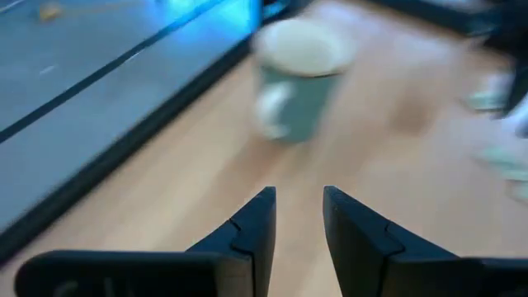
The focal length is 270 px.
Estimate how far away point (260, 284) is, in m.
0.073
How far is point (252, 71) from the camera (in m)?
0.409
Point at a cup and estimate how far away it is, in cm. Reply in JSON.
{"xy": [303, 50], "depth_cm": 25.3}
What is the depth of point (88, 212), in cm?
27.5
